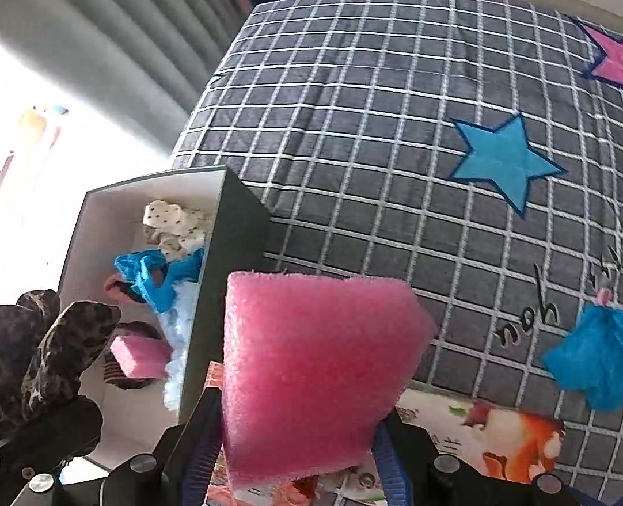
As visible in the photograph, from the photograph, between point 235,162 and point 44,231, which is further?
point 44,231

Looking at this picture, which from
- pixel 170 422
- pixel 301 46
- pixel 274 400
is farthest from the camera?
pixel 301 46

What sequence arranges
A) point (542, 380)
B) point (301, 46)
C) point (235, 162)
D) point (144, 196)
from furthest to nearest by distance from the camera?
1. point (301, 46)
2. point (235, 162)
3. point (144, 196)
4. point (542, 380)

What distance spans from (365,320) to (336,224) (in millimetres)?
278

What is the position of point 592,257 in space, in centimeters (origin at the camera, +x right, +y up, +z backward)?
(26.9, 0.7, -26.3)

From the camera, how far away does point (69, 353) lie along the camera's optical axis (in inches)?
3.59

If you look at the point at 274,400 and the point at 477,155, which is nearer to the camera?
the point at 274,400

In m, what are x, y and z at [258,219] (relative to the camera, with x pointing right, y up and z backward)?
(-0.052, 0.033, -0.348)

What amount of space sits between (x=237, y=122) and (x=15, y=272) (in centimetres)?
145.2

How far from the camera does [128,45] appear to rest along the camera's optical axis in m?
0.782

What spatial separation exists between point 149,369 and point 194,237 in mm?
146

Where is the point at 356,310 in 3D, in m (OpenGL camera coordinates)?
(0.010, -0.012, -0.076)

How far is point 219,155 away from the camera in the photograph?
1.401 ft

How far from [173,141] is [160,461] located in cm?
117.6

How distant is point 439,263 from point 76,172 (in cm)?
182.4

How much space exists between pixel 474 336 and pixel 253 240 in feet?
0.728

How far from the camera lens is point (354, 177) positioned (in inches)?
14.24

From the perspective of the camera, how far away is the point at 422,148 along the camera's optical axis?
1.153 feet

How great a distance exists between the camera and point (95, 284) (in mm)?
364

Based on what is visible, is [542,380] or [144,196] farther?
[144,196]

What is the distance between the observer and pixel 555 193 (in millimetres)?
295

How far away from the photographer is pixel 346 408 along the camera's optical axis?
83 millimetres

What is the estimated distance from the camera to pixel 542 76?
1.114 ft
